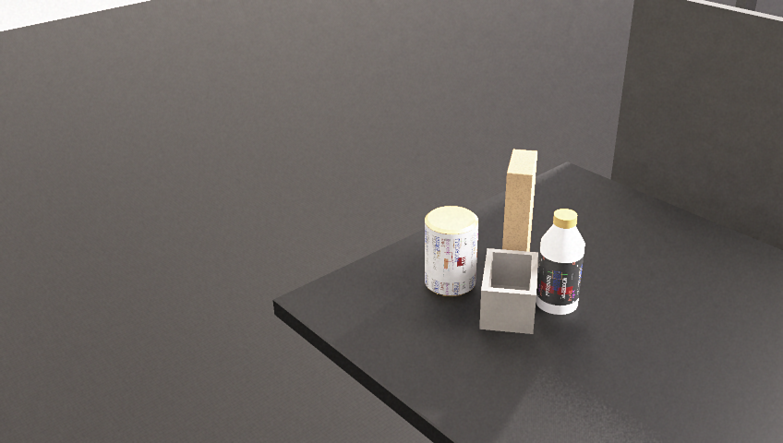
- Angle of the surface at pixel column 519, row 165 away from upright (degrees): 90
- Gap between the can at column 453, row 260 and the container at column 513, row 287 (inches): 0.5
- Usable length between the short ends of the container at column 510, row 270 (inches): 3.4
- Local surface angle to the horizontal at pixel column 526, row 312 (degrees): 90
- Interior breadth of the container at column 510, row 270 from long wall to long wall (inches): 2.1
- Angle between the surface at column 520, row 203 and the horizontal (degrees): 90
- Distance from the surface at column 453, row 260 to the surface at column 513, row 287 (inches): 4.1
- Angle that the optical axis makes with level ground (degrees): 30
